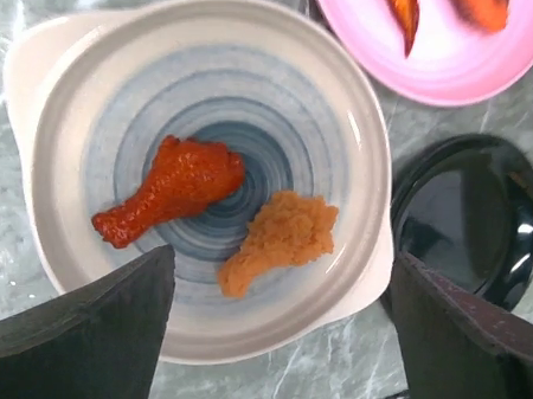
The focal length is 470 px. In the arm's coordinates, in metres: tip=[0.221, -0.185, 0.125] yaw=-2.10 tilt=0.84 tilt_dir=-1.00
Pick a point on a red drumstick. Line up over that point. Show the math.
Red drumstick: at (166, 191)
Going straight down, the gripper lands at: (207, 212)
Error right in the picture ≈ -0.021 m
Error up in the picture ≈ 0.013 m
Picture right, in the arm's axes = (cos(yaw), sin(yaw)) = (cos(-2.10), sin(-2.10)) = (-0.505, -0.863)
Picture up, in the arm's axes = (-sin(yaw), cos(yaw)) = (0.863, -0.505)
Move = error right × picture right + error up × picture up = -0.021 × (-0.505, -0.863) + 0.013 × (0.863, -0.505) = (0.022, 0.012) m
Target = tip + move = (0.221, -0.185) + (0.022, 0.012) = (0.243, -0.173) m
Distance to move = √(0.022² + 0.012²) = 0.025 m
Lined up before the move (within 0.02 m)? 0.025 ≥ 0.02, so no
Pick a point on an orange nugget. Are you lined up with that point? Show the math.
Orange nugget: at (280, 243)
Going straight down, the gripper lands at: (207, 212)
Error right in the picture ≈ 0.031 m
Error up in the picture ≈ -0.014 m
Picture right, in the arm's axes = (cos(yaw), sin(yaw)) = (cos(-2.10), sin(-2.10)) = (-0.505, -0.863)
Picture up, in the arm's axes = (-sin(yaw), cos(yaw)) = (0.863, -0.505)
Move = error right × picture right + error up × picture up = 0.031 × (-0.505, -0.863) + (-0.014) × (0.863, -0.505) = (-0.028, -0.020) m
Target = tip + move = (0.221, -0.185) + (-0.028, -0.020) = (0.193, -0.205) m
Distance to move = √((-0.028)² + (-0.020)²) = 0.034 m
Lined up (within 0.02 m)? 0.034 ≥ 0.02, so no
